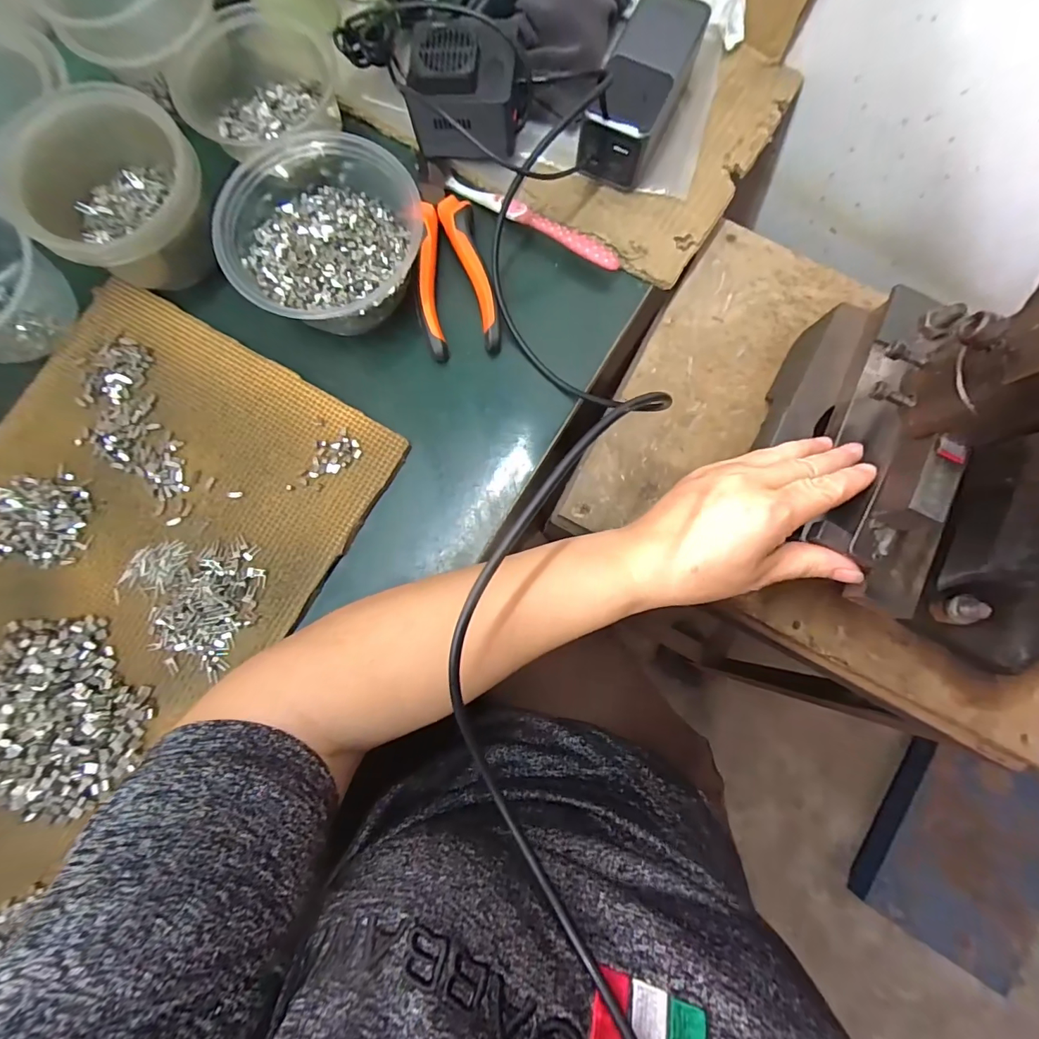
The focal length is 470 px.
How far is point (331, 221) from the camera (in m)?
0.313
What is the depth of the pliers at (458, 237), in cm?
36.2
